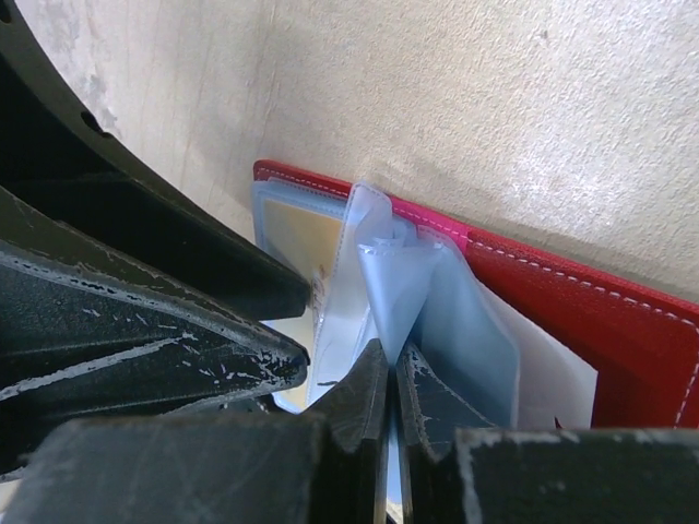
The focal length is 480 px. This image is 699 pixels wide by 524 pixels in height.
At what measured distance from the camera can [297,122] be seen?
0.163 meters

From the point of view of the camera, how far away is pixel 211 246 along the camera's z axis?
149 millimetres

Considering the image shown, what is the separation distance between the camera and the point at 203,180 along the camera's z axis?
0.230m

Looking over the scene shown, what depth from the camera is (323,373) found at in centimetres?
16.7

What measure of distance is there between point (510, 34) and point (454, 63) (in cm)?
1.6

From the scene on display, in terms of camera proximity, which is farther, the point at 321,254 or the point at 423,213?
the point at 321,254

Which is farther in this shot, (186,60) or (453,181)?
(186,60)

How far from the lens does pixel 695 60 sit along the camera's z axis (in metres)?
0.075

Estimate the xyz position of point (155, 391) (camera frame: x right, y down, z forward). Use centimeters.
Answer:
(-4.9, 3.3, 12.7)

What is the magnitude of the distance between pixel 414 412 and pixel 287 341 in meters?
0.055

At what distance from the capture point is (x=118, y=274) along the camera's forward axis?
108mm

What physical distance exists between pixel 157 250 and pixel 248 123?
6.5cm

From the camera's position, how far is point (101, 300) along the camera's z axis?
11.0 cm

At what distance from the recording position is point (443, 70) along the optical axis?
114mm

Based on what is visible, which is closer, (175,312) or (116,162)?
(175,312)

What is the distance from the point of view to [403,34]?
0.120 meters

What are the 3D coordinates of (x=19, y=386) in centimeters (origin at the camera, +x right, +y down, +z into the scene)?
(-7.2, 2.7, 11.1)

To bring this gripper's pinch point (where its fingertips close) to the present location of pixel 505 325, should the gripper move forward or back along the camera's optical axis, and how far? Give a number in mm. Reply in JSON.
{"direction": "back", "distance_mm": 41}

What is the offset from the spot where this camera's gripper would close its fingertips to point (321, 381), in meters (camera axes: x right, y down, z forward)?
(-0.024, 0.014, 0.021)

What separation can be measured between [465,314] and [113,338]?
0.083 m

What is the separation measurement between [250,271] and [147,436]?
0.121 m

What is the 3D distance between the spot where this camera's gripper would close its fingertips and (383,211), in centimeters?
4.4

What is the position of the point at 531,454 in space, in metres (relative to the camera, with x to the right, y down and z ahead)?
(0.012, 0.013, 0.030)

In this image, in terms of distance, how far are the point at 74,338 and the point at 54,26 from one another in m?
0.296

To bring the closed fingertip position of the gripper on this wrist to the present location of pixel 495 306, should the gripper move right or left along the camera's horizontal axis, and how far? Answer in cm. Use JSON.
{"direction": "right", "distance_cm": 2.0}

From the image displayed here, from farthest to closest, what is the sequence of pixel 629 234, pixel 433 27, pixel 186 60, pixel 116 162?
pixel 186 60, pixel 116 162, pixel 433 27, pixel 629 234

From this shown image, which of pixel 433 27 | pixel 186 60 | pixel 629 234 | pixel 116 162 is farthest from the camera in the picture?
pixel 186 60
